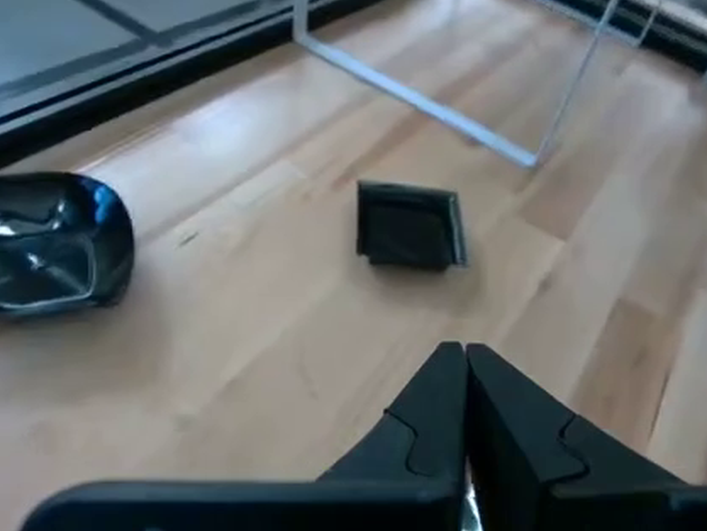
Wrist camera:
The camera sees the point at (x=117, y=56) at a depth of 1960 millimeters.
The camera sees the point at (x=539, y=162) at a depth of 400 millimeters.
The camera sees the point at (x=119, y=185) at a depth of 327 millimeters.
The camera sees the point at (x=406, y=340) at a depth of 279 millimeters.
